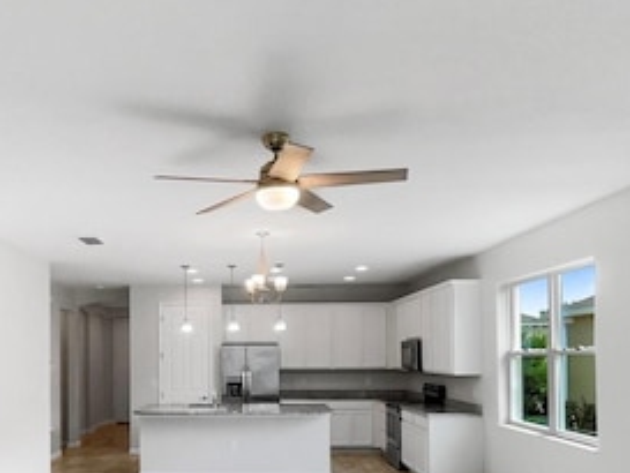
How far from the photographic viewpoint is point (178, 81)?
2.88 metres

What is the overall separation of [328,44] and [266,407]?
6.15m

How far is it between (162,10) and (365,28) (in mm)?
691

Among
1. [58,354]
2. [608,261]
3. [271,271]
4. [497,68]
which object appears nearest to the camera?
[497,68]

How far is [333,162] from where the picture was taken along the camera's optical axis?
13.5 ft

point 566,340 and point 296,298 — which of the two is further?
point 296,298

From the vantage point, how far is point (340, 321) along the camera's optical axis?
418 inches

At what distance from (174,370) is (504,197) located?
6.32 meters

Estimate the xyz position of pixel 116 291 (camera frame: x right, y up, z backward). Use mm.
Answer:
(-3471, -969, -11744)

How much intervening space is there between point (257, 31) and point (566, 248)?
4056 millimetres

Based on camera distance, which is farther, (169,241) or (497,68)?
(169,241)

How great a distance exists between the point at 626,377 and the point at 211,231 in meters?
3.39

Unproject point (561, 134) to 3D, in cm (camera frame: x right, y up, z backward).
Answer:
(120, 47, -383)

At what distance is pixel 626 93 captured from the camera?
3.31 metres

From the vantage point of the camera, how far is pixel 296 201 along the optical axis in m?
3.46

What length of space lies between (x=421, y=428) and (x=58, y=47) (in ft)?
21.1

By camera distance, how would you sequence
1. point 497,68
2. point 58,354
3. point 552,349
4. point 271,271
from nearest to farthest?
point 497,68, point 552,349, point 271,271, point 58,354

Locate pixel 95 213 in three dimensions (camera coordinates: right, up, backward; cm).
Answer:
(-166, 17, -515)

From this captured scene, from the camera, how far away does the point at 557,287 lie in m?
6.22

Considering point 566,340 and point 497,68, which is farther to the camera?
point 566,340

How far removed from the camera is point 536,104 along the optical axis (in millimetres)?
3390

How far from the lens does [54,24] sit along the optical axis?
2.36 m

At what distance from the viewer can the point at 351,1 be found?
2360 mm
